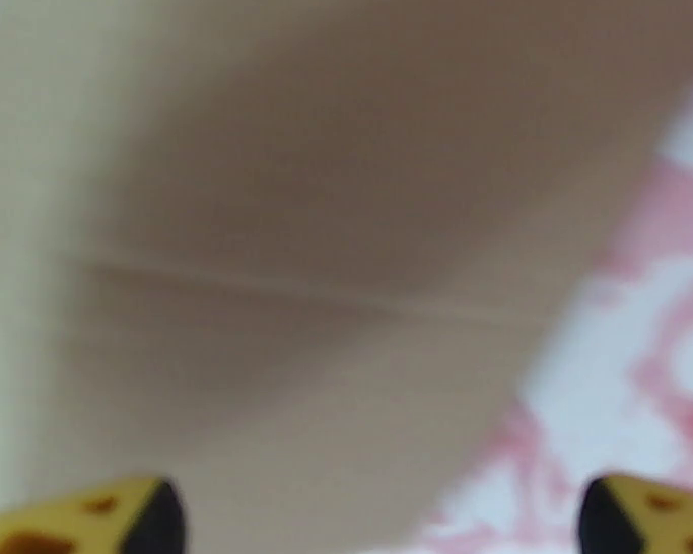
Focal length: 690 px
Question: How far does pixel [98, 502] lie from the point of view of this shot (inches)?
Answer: ~3.3 inches

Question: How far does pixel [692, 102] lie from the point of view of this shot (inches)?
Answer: ~7.7 inches

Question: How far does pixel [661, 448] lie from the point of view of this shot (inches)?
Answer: ~7.8 inches

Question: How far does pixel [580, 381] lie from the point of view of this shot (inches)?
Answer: ~8.6 inches

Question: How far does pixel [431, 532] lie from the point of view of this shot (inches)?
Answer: ~9.8 inches

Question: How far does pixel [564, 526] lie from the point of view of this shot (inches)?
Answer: ~8.5 inches

